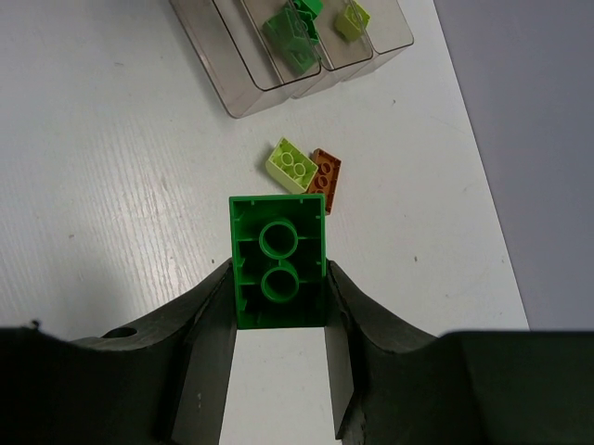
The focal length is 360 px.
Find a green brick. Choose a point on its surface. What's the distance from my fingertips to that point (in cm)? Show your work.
Where the fingertips would meet: pixel (281, 268), depth ~ 14.9 cm
Green brick: pixel (277, 231), depth ~ 13.1 cm
Forward = object depth - fingertip depth = 13.1 - 14.9 = -1.8 cm
Right of the fingertips ~ -0.1 cm
Down from the fingertips ~ -1.5 cm
Total distance = sqrt(forward**2 + right**2 + down**2) = sqrt((-1.8)**2 + (-0.1)**2 + (-1.5)**2) = 2.3 cm
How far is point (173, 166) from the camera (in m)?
0.306
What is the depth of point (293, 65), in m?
0.357
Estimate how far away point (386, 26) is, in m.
0.433
